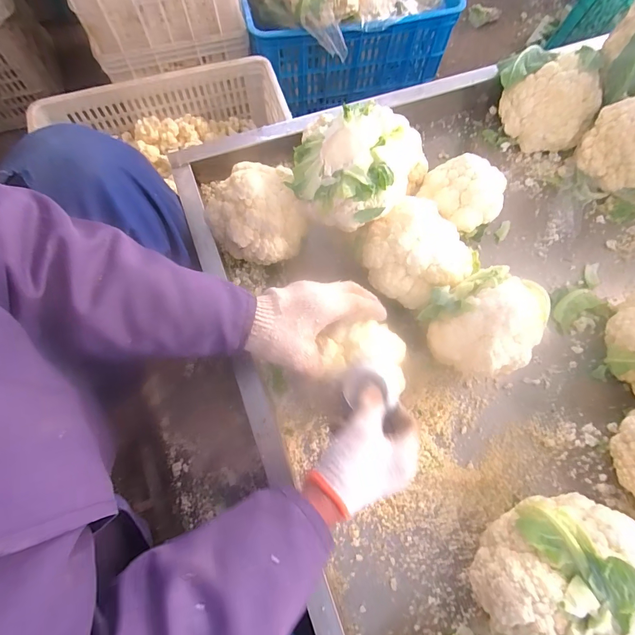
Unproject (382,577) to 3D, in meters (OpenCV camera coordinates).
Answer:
(0.083, 0.329, 0.473)

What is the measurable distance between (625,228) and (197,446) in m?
0.92

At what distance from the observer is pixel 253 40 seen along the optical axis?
0.86 metres

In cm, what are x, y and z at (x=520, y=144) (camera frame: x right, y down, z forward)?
(37.0, -31.5, 67.9)

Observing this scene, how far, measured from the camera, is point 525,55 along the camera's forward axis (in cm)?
62.2

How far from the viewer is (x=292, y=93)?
1.03 metres

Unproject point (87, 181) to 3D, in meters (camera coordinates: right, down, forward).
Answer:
(-0.236, -0.139, 0.383)

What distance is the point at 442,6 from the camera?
92.6cm

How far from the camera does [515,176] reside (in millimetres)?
681

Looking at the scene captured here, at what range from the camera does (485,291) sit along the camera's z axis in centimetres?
44.5

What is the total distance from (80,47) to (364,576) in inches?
61.47

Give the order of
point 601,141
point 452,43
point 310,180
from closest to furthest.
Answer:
point 310,180
point 601,141
point 452,43

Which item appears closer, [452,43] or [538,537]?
[538,537]

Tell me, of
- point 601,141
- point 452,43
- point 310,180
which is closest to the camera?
point 310,180

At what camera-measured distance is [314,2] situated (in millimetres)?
785

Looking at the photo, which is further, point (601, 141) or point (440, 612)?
point (601, 141)

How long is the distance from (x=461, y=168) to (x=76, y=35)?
1254 millimetres

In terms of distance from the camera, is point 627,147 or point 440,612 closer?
point 440,612

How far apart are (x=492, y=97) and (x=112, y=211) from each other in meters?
0.70

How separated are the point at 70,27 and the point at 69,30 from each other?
0.42 inches

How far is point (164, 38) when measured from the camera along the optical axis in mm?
816

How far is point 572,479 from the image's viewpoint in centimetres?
52.1

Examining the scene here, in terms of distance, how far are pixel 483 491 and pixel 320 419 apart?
0.24 m
